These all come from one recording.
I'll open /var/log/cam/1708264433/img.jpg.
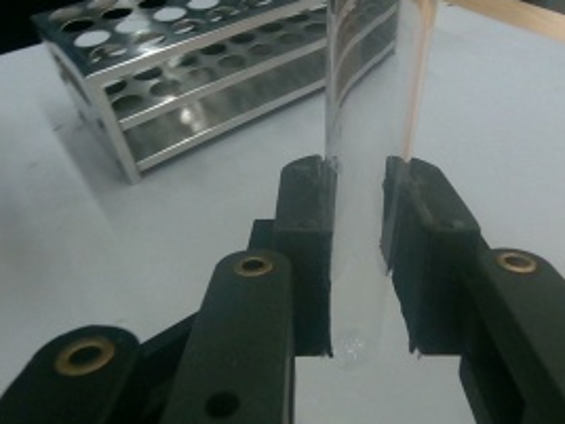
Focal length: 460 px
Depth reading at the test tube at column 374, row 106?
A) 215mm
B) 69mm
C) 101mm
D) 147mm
B
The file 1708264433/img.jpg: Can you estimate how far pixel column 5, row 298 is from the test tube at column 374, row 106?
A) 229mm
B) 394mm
A
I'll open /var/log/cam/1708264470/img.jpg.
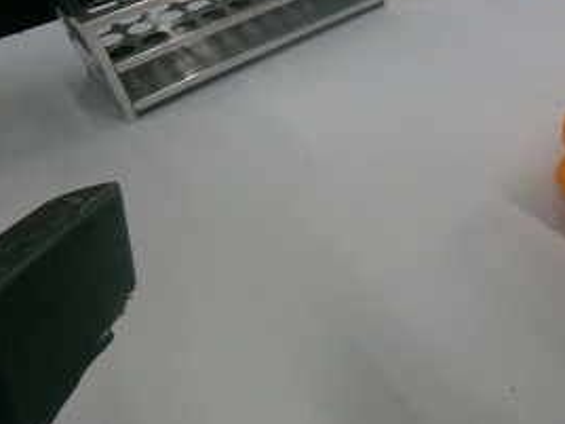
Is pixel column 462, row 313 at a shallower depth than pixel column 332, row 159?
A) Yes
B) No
A
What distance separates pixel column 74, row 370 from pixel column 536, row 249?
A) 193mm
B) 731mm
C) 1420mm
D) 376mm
A
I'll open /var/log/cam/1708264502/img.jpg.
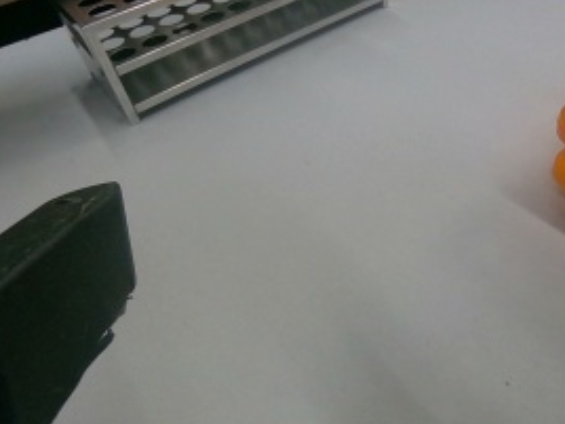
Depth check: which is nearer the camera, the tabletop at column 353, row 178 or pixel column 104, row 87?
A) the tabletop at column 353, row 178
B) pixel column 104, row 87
A
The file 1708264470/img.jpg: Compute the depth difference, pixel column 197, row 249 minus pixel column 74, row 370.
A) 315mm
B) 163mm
B
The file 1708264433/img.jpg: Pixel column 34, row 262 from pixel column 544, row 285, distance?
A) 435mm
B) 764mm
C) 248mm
C
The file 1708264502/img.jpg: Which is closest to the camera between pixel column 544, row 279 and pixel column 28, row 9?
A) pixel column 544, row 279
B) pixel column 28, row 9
A
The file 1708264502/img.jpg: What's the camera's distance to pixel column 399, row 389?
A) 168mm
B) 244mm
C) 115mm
A
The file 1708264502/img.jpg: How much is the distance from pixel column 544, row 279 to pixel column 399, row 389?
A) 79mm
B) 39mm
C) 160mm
A
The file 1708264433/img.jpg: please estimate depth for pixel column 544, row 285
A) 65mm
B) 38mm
A
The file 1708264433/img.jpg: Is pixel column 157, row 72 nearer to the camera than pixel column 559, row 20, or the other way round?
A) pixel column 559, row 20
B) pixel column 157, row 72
B
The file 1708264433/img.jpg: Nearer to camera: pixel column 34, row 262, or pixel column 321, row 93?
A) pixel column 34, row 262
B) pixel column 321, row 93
A
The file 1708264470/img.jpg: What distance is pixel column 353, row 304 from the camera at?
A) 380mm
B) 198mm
B
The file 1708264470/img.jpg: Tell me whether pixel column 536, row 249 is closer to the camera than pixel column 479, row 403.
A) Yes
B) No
B
